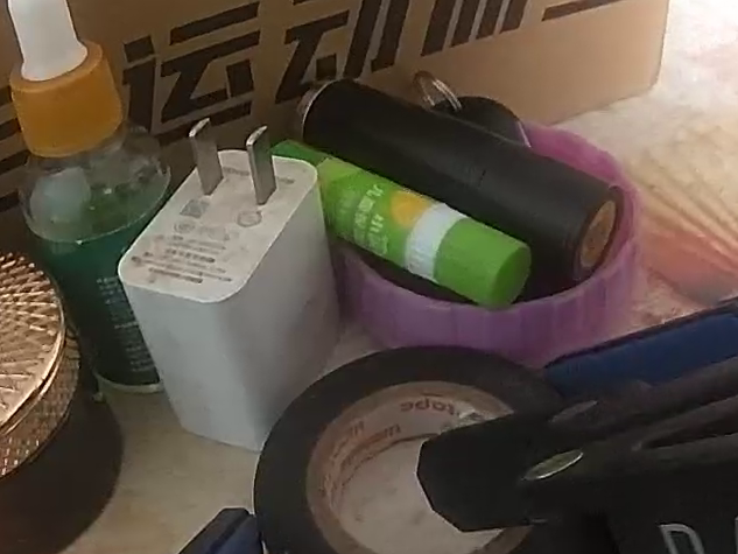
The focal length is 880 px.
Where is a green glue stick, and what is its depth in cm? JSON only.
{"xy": [422, 235], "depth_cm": 17.2}
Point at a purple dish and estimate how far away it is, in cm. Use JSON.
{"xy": [596, 285], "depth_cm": 18.0}
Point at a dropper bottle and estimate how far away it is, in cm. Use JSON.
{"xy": [72, 166], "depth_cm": 15.5}
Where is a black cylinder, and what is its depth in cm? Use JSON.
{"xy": [459, 153], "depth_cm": 18.3}
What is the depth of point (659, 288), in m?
0.21
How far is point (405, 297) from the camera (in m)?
0.18
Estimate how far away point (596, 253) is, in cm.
17.9
